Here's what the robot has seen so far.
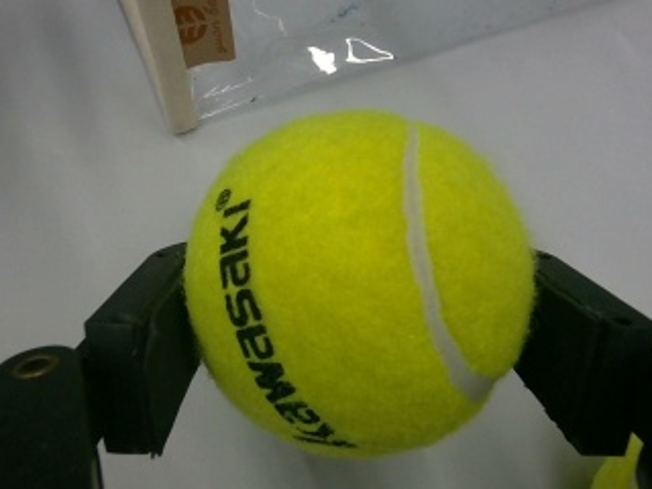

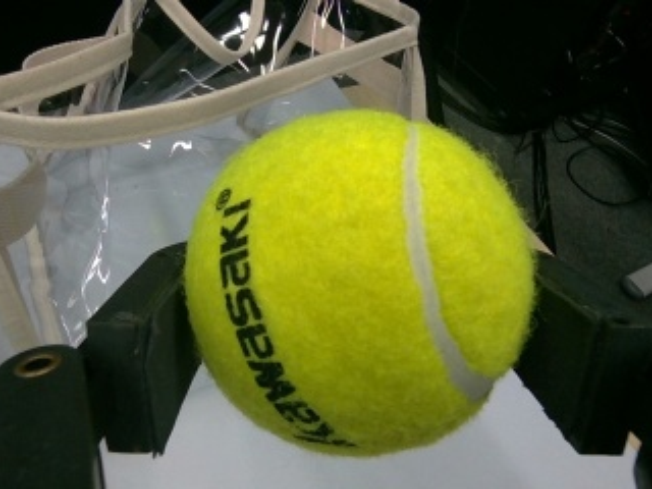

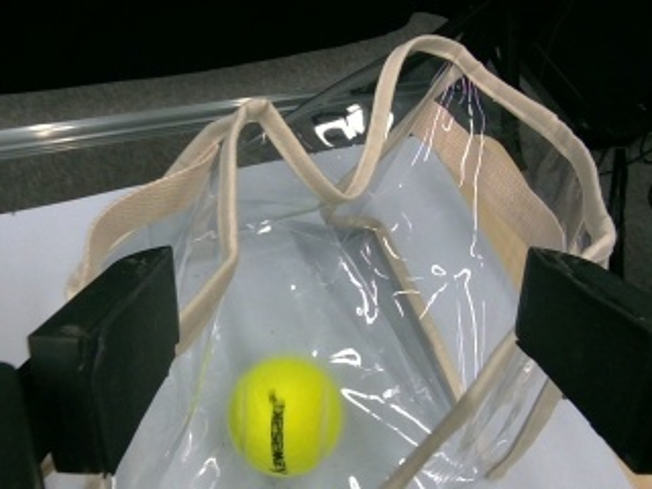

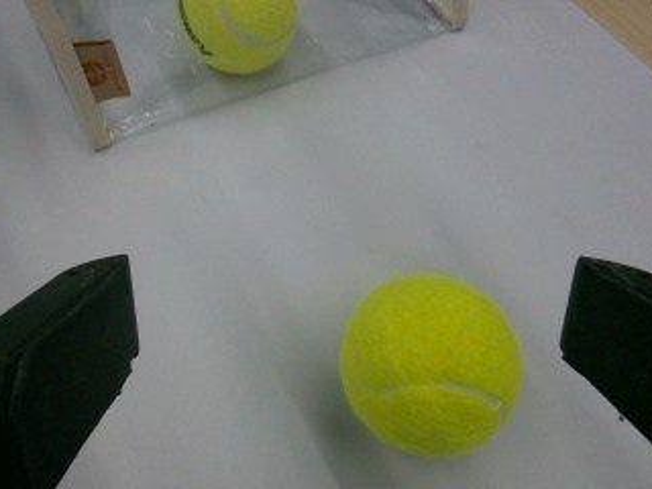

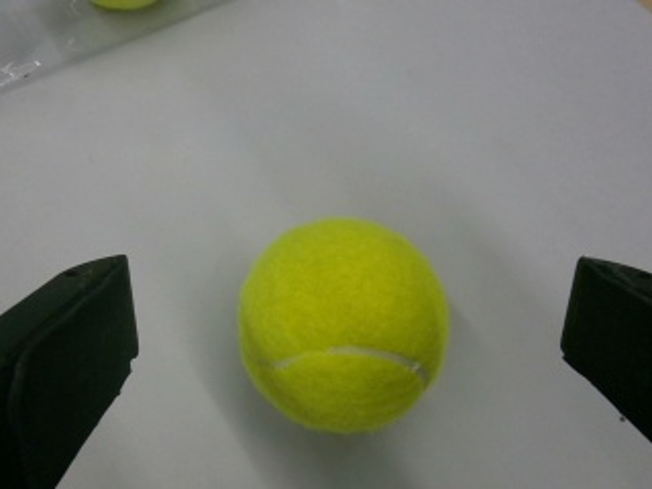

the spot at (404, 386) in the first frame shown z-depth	60 millimetres
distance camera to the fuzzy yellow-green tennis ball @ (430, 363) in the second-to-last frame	143 millimetres
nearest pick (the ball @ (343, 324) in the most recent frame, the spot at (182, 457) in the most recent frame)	the ball @ (343, 324) in the most recent frame
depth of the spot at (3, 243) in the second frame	164 millimetres
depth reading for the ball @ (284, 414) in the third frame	274 millimetres
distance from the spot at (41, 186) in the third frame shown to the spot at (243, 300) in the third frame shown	1019 millimetres
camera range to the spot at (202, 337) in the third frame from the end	315 millimetres
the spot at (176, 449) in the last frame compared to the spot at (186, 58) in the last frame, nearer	the spot at (176, 449) in the last frame
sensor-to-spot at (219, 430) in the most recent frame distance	161 millimetres
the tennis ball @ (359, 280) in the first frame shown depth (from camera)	58 millimetres
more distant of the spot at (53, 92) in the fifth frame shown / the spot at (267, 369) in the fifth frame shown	the spot at (53, 92) in the fifth frame shown
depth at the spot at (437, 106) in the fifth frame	223 millimetres
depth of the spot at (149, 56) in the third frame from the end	1142 millimetres
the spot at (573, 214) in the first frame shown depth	172 millimetres
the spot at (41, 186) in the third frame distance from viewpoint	1088 millimetres
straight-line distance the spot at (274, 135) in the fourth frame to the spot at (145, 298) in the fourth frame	115 millimetres
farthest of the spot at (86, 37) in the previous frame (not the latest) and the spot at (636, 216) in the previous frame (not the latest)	the spot at (636, 216) in the previous frame (not the latest)
